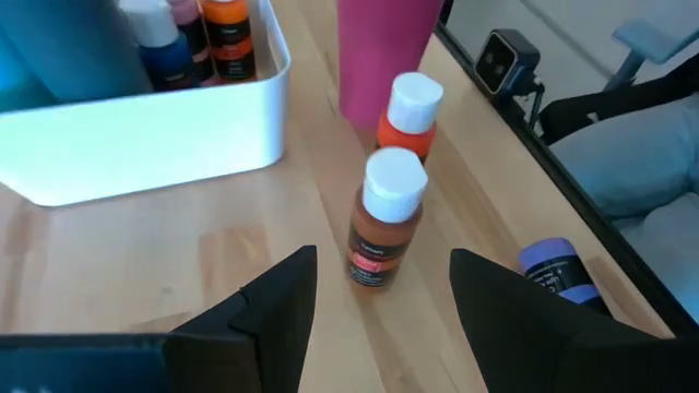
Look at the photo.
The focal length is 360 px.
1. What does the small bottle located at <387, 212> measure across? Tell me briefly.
In reality, the small bottle located at <387, 212> is 1.2 inches wide.
